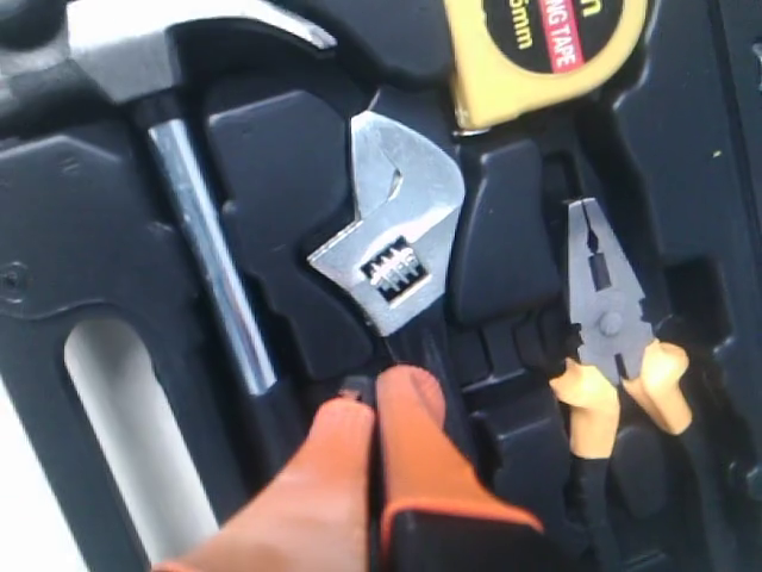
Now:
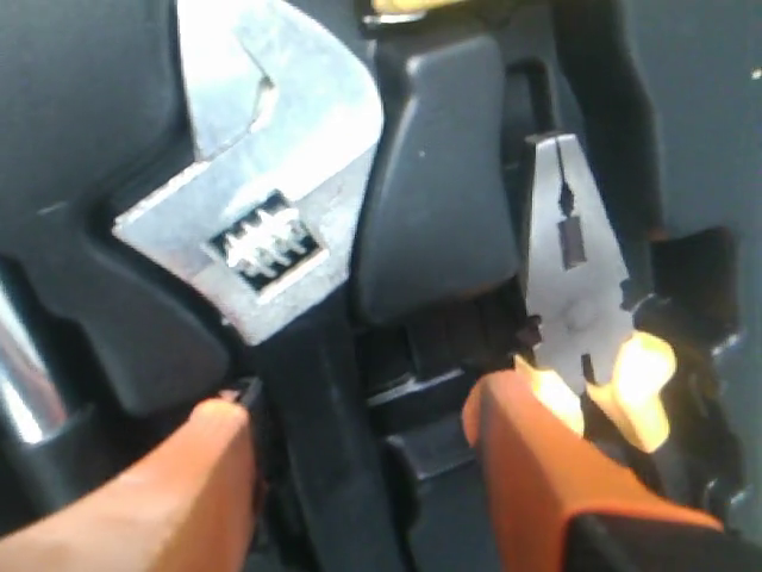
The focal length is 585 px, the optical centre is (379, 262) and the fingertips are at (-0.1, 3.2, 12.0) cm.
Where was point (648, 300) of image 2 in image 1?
[668, 319]
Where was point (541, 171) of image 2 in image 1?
[573, 222]
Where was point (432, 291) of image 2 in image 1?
[501, 302]
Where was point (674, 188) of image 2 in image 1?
[664, 226]
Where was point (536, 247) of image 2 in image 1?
[573, 275]
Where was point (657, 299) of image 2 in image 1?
[675, 318]
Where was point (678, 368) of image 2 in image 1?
[690, 366]
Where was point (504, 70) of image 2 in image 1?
[541, 159]
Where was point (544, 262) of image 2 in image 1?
[581, 286]
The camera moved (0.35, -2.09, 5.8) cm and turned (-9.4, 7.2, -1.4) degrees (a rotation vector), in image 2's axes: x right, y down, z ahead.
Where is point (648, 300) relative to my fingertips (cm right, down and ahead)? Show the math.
Match in image 1: (668, 319)
Lens distortion: small
Corrected for the turn = (668, 319) rotated by (9.4, -7.2, 1.4) degrees = (580, 228)
Shift in y = 228 - 300 = -72 px
Pixels from centre = 228 - 262 = -34 px
Depth = (focal length · move down - pixels from centre · move ahead) / shift = (585 · (-2.09) - (-34) · 5.8) / (-72) = (-1222.65 - (-197.2)) / (-72) = -1025.45 / (-72) = 14.2 cm
Right of the camera = (x - centre x) · depth / focal length = (648 - 379) · 14.2 / 585 = 6.5 cm
Down from the camera = (y - centre y) · depth / focal length = (300 - 262) · 14.2 / 585 = 0.9 cm
From the fingertips = (right, down, depth) - fingertips = (6.5, 0.9, 14.2) - (-0.1, 3.2, 12.0) = (6.6, -2.3, 2.2) cm
Is that point where the fingertips would close? no
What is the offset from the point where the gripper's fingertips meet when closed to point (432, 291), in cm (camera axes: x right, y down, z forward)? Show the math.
Match in image 1: (501, 302)
Lens distortion: small
Corrected for the turn = (501, 302) rotated by (9.4, -7.2, 1.4) degrees = (426, 208)
Shift in y = 208 - 291 = -83 px
Pixels from centre = 208 - 262 = -54 px
Depth = (focal length · move down - pixels from centre · move ahead) / shift = (585 · (-2.09) - (-54) · 5.8) / (-83) = (-1222.65 - (-313.2)) / (-83) = -909.45 / (-83) = 11.0 cm
Right of the camera = (x - centre x) · depth / focal length = (432 - 379) · 11.0 / 585 = 1.0 cm
Down from the camera = (y - centre y) · depth / focal length = (291 - 262) · 11.0 / 585 = 0.5 cm
From the fingertips = (right, down, depth) - fingertips = (1.0, 0.5, 11.0) - (-0.1, 3.2, 12.0) = (1.1, -2.7, -1.0) cm
Is that point where the fingertips would close? no
